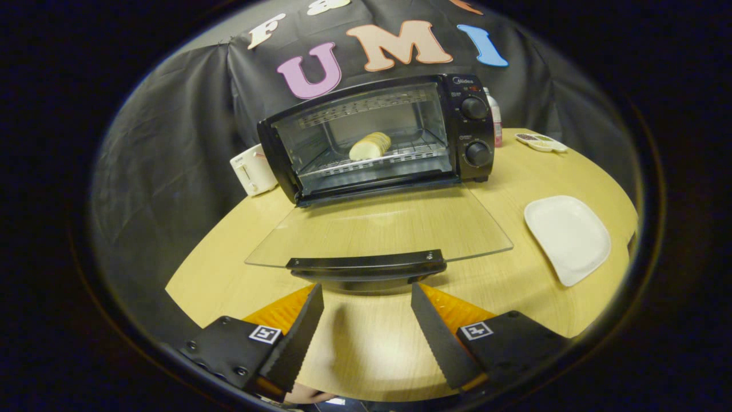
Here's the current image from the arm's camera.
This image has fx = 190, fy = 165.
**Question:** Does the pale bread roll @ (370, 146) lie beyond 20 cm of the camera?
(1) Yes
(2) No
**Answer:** 1

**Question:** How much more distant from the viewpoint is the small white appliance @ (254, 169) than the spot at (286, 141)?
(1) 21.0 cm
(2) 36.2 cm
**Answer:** 1

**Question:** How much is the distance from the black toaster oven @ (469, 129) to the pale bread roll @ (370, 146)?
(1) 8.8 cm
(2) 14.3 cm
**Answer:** 2

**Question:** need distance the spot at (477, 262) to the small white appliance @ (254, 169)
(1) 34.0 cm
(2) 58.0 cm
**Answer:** 2

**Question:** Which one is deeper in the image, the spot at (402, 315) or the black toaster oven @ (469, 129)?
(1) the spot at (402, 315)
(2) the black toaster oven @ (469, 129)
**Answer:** 2

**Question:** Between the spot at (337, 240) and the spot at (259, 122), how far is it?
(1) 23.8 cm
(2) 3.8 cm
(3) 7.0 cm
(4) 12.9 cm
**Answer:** 1

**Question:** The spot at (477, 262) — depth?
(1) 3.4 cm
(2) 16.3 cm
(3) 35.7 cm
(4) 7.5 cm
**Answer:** 2

